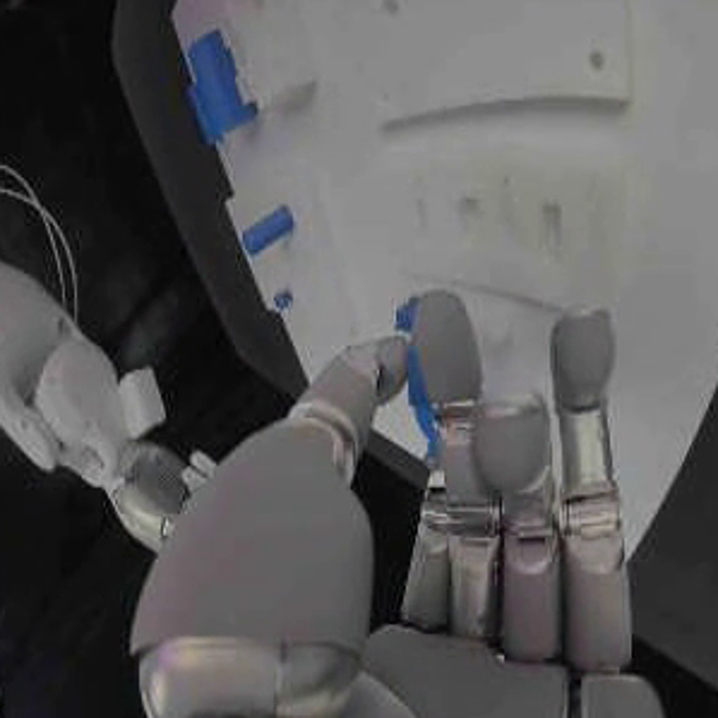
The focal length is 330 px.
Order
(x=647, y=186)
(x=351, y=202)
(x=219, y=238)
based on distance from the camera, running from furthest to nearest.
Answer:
1. (x=219, y=238)
2. (x=351, y=202)
3. (x=647, y=186)

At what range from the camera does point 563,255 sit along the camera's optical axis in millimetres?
111

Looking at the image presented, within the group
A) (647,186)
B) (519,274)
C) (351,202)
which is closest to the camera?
(647,186)

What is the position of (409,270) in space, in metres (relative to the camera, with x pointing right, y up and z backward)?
(0.028, 0.040, -0.183)

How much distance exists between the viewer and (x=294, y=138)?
0.681ft

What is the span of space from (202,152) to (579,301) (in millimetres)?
380

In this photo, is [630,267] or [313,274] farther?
[313,274]

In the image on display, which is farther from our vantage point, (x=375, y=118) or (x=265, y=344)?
(x=265, y=344)

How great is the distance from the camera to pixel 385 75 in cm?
13.2

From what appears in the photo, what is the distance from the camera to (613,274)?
99 millimetres

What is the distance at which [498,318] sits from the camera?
0.15 meters

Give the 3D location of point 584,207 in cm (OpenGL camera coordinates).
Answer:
(7.8, 4.7, -9.7)

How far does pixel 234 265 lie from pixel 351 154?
0.30 m

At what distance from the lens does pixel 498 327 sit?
0.16 meters

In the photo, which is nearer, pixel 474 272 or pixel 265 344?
pixel 474 272

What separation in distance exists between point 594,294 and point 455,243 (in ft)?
0.21

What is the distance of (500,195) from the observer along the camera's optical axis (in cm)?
12.1

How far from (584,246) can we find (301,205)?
6.85 inches

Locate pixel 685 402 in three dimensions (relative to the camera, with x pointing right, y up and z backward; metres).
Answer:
(0.136, -0.007, -0.094)

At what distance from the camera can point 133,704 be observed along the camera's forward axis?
0.58 meters

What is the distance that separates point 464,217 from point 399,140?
0.155 ft

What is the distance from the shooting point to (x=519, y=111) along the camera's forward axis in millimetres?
105

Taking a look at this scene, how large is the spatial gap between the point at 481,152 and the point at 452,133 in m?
0.02
